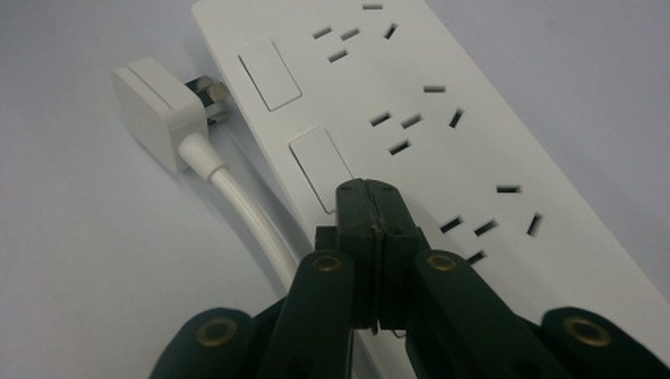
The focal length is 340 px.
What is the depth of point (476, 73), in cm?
12.5
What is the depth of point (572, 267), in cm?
10.5
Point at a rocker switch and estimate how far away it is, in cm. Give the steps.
Position in the image: (319, 169)
Edge pixels: (307, 178), (341, 159)
Size in pixels = √((341 − 307)² + (178 − 159)²) = 39 px
Physical size ≈ 1.4 cm
Distance = focal length × physical size / size in pixels = 340 × 1.4 / 39 = 12.2 cm
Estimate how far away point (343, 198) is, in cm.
8.9
